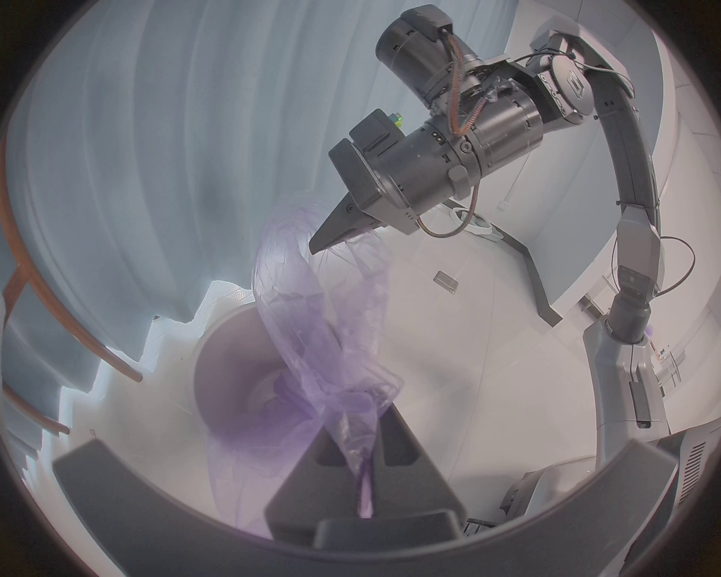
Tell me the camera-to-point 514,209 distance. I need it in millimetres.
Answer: 1577mm
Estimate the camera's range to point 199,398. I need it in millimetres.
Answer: 191mm
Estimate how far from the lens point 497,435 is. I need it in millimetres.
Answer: 413mm
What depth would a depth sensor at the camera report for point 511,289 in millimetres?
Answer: 1046mm
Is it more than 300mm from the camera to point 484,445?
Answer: yes
